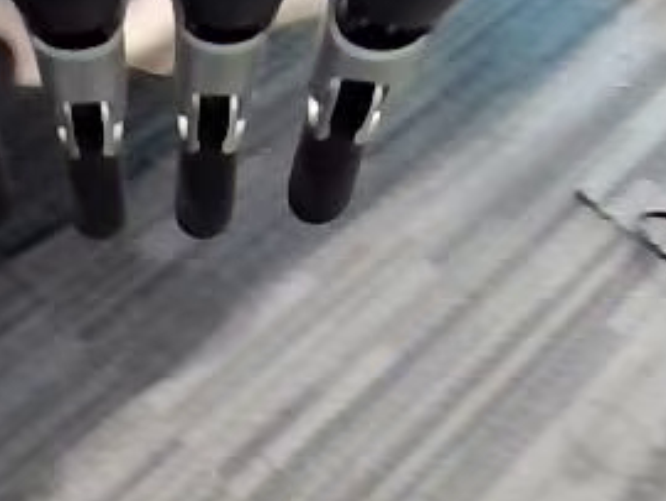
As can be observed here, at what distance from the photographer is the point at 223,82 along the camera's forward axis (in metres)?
0.160

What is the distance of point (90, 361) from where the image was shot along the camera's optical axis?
624 mm

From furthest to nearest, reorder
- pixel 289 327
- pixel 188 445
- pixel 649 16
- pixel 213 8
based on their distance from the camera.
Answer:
1. pixel 649 16
2. pixel 289 327
3. pixel 188 445
4. pixel 213 8

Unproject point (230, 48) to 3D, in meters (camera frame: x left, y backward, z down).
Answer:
(0.020, -0.151, -0.037)

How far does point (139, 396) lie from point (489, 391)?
0.304 m

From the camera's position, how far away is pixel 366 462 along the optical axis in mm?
628

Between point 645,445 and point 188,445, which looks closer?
point 188,445

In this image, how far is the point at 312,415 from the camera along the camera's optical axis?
64.2cm

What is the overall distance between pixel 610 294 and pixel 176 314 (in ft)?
1.343

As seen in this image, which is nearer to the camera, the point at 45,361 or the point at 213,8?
the point at 213,8

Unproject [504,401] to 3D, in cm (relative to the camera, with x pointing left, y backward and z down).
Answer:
(-14.6, -69.2, 13.2)

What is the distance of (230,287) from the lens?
2.302 feet

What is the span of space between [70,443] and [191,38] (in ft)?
1.640

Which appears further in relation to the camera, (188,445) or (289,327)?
(289,327)

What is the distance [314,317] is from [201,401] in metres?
0.135

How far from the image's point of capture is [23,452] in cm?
56.3

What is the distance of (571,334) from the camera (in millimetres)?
750

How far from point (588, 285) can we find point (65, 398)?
498 millimetres

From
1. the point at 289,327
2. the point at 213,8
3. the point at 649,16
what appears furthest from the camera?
the point at 649,16

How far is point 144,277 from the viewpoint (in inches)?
27.03

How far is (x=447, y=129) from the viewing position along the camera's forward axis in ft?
2.861

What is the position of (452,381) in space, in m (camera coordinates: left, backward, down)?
(-0.103, -0.693, 0.115)

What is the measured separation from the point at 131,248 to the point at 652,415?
0.482 metres
